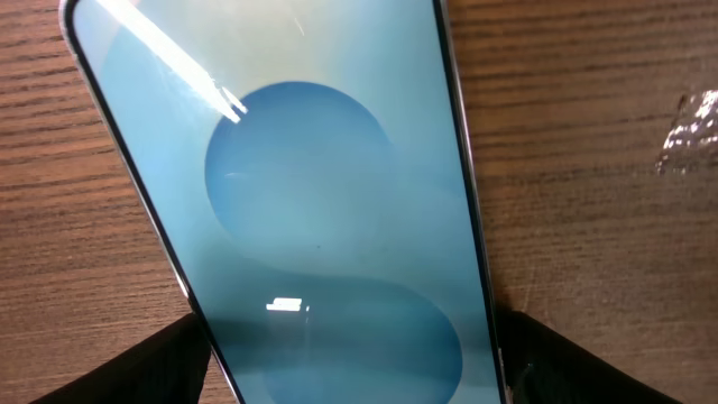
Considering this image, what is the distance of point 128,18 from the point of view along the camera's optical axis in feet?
0.223

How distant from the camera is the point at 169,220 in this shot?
0.081 meters

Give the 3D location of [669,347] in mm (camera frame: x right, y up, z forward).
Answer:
(87, -41, 101)

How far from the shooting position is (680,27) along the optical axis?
0.076m

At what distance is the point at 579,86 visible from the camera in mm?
79

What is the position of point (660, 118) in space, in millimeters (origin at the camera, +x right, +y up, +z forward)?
(68, 19, 81)

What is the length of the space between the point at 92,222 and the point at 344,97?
7.1 centimetres

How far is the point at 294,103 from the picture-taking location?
0.072 m

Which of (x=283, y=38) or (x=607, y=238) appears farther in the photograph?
(x=607, y=238)

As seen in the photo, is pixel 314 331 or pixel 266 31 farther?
pixel 314 331

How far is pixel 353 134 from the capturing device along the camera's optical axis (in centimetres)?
7.4

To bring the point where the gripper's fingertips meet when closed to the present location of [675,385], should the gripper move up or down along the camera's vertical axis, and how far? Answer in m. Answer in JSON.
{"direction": "down", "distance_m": 0.020}

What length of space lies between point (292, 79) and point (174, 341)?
0.060 m

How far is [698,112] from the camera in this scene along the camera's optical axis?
3.19 inches

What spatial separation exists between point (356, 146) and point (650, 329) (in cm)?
9.6

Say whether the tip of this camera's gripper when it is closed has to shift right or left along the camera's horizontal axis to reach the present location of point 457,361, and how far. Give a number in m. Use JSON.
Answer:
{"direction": "right", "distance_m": 0.026}

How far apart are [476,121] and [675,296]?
0.243ft

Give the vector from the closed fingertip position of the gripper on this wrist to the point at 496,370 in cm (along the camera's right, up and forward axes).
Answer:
(3.7, -1.1, 0.0)

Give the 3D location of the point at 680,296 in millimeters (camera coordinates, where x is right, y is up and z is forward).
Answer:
(85, -25, 96)

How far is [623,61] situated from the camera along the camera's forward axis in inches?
3.05

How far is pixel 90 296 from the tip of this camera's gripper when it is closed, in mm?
72

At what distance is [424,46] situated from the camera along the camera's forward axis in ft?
0.227

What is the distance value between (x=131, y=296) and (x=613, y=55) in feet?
0.426

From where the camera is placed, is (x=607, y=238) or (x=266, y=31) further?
(x=607, y=238)

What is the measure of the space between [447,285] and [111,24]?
8.8 cm
